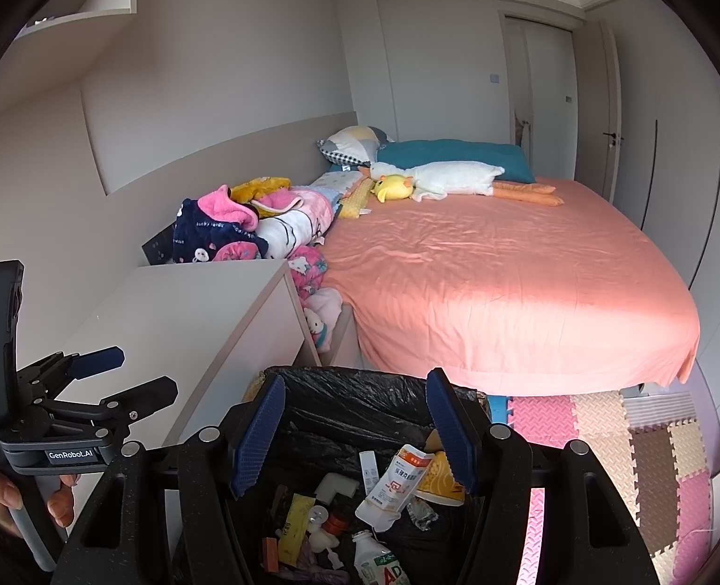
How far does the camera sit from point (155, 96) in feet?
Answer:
1.8 feet.
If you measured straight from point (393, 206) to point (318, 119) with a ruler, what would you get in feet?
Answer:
3.0 feet.
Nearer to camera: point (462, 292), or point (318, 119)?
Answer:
Point (462, 292).
